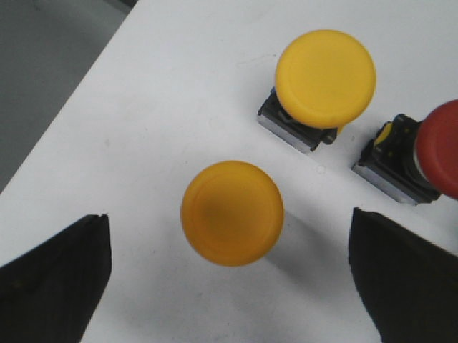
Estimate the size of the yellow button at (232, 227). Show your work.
Real size: about 3.8 cm
Endpoints: (232, 161), (232, 265)
Size in the image = 265 - 161 = 104 px
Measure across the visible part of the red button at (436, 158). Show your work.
Real size: about 3.0 cm
Endpoints: (436, 108), (436, 188)
Size in the image = 188 - 108 = 80 px
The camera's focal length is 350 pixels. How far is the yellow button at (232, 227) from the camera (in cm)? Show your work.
Depth = focal length * real size / size in the image = 350 * 3.8 / 104 = 12.8 cm
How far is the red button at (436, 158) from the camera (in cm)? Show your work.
Depth = focal length * real size / size in the image = 350 * 3.0 / 80 = 13.1 cm
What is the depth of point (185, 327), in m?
0.195
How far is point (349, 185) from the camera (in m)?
0.203
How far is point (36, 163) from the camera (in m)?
0.208
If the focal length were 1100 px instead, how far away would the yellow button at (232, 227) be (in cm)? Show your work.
Depth = focal length * real size / size in the image = 1100 * 3.8 / 104 = 40.2 cm
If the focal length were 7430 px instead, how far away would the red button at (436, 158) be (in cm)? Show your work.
Depth = focal length * real size / size in the image = 7430 * 3.0 / 80 = 278.6 cm
